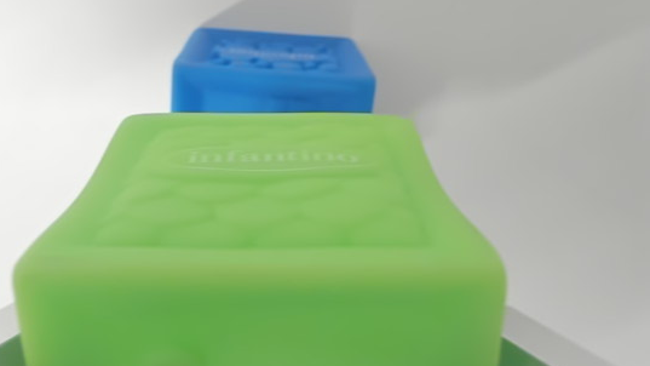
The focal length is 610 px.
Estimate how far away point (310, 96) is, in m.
0.160
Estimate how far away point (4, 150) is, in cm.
21.7
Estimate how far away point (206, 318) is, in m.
0.070
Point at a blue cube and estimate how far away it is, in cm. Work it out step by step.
Position in the image: (228, 70)
Opposite edges: (173, 69), (372, 75)
Size in the image = √((372 - 173)² + (75 - 69)²) = 199 px
Actual size ≈ 5.2 cm
Distance from the camera = focal length × actual size / size in the image = 610 × 5.2 / 199 = 15.9 cm
